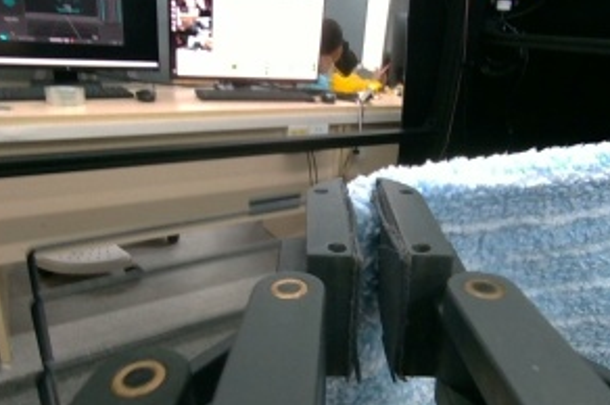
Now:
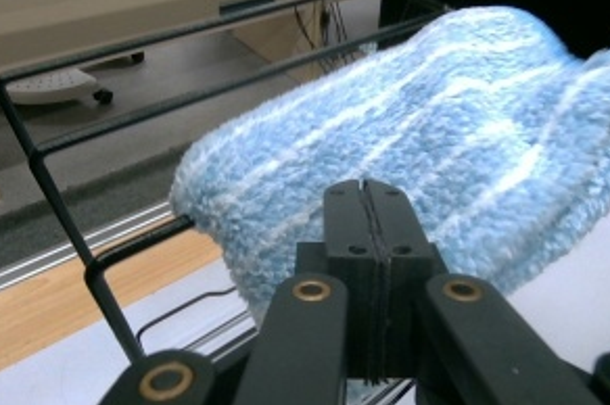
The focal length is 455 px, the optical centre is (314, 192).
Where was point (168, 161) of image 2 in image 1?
[178, 338]
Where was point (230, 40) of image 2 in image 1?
[259, 230]
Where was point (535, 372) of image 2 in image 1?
on the gripper
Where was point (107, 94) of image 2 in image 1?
[137, 270]
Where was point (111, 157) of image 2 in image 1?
[126, 330]
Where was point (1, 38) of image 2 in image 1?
[57, 215]
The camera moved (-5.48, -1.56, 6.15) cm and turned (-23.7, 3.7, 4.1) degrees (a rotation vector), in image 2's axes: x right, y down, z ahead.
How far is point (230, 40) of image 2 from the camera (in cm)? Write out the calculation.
Same point in image 1: (259, 230)
Lens distortion: small
Without the rotation = (259, 230) rotated by (23.7, -3.7, -4.1) degrees = (221, 41)
Shift in x = 221 − 230 = -9 px, too small to triangulate
Estimated depth ≈ 214.3 cm
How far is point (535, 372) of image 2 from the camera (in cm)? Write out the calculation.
Same point in image 1: it moves with the camera, so can't triangulate
Estimated depth ≈ 5.2 cm
